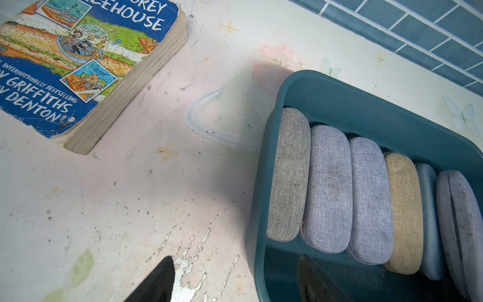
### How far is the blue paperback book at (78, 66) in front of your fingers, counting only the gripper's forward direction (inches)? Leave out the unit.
5.3

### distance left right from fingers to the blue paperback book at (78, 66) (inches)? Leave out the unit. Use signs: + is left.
+6.4

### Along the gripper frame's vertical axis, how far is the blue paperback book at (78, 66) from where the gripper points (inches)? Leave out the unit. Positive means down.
-3.5

